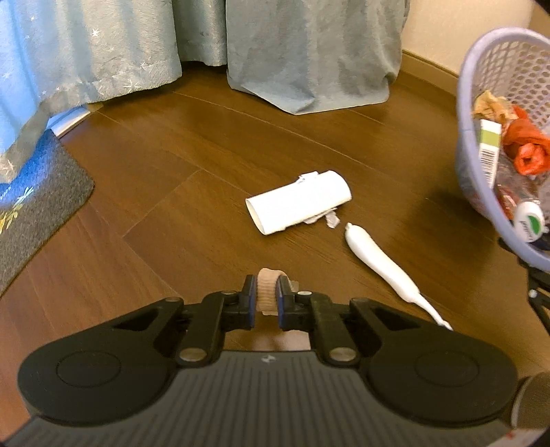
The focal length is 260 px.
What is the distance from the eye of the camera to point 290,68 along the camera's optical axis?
38.7 cm

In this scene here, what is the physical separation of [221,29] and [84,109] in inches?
14.66

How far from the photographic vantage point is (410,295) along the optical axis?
0.217 metres

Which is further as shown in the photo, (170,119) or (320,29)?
(170,119)

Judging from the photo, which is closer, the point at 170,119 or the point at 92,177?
the point at 92,177

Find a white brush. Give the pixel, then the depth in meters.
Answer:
(376, 263), 0.239 meters

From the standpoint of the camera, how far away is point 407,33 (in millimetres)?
531

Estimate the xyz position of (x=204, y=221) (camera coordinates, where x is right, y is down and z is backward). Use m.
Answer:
(-0.074, 0.003, -0.284)

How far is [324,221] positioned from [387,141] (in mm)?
219

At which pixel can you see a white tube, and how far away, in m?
(297, 201), 0.267 m

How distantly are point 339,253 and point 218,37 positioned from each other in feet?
1.603

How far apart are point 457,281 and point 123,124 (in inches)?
23.49

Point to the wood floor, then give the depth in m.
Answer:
[172,193], 0.309 m

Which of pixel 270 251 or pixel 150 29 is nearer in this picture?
pixel 270 251

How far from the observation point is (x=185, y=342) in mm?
65

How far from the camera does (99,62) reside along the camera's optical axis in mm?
356

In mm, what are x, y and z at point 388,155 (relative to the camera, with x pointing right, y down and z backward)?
(189, -100, -364)

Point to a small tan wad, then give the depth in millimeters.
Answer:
(266, 292), 132 millimeters

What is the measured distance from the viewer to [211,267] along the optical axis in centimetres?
25.1

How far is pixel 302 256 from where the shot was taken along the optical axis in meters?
0.260

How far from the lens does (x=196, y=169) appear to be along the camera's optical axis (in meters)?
0.335
